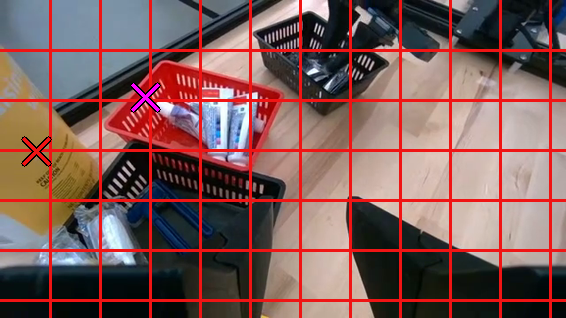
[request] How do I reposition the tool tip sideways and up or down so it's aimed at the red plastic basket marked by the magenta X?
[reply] Left 6.6 inches, then up 0.6 inches.
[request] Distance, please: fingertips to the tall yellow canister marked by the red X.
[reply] 8.4 inches.
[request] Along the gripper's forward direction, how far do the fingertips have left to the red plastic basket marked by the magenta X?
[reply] 8.9 inches.
